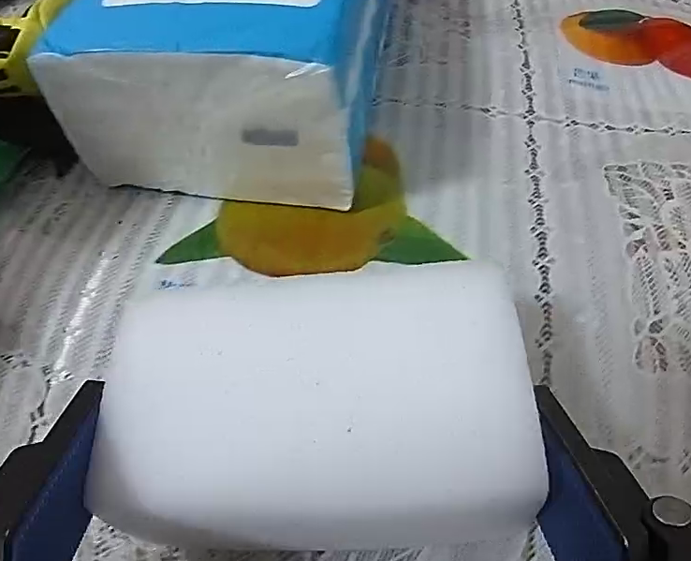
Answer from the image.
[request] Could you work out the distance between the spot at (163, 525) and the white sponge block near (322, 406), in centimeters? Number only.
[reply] 3.5
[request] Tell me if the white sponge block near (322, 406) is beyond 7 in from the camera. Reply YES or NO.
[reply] NO
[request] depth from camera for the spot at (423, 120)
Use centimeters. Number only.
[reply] 19.0
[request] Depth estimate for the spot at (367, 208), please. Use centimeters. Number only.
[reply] 16.8
